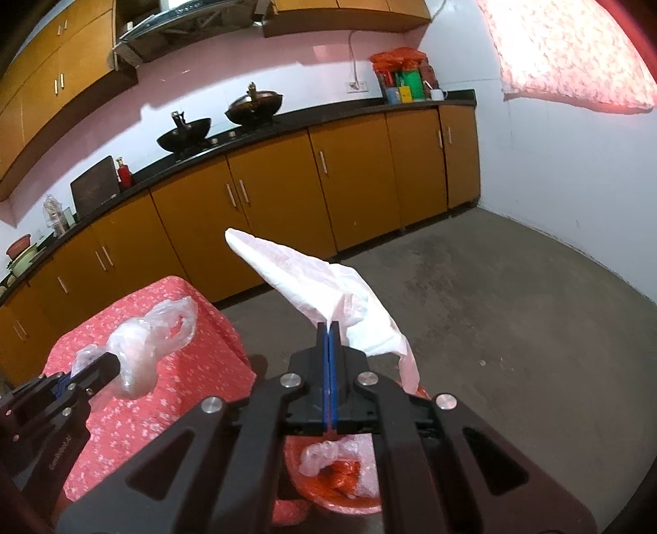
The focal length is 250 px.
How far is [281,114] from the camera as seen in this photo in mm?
1402

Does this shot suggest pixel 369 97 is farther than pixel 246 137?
Yes

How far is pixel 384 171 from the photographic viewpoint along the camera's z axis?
1226 millimetres

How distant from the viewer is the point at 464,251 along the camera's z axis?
3.939ft

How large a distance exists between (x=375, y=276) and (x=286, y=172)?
646mm

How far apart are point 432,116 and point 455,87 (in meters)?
0.50

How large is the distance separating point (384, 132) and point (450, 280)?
79.9 centimetres

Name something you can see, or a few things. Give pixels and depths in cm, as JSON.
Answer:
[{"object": "red bin", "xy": [328, 481], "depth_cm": 37.9}, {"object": "white paper tissue", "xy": [312, 279], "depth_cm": 13.8}]

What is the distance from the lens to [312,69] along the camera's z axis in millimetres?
1323

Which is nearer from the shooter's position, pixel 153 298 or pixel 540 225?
pixel 153 298

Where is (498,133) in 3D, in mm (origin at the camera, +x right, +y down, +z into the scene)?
(1085, -849, 1150)

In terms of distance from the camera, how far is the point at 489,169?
53.47 inches

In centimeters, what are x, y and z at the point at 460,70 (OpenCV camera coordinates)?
(90.3, -133.9, 112.4)

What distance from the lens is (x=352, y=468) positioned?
38.3cm

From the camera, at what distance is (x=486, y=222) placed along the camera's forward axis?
1.39 meters

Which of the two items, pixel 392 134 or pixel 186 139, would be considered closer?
pixel 186 139

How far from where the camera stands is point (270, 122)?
1157mm

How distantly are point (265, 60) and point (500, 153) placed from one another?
1.64 meters
